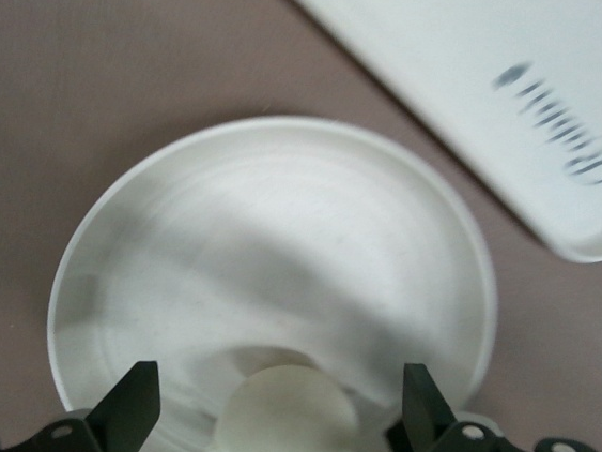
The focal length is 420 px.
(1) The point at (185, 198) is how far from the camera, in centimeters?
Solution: 17.8cm
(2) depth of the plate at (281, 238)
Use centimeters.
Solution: 19.0cm
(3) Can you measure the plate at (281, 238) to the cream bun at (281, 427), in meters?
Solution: 0.080m
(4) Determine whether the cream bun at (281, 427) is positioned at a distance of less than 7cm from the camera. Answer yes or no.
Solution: No
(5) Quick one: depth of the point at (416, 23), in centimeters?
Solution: 17.5cm
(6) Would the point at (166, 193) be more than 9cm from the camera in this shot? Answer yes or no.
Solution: Yes
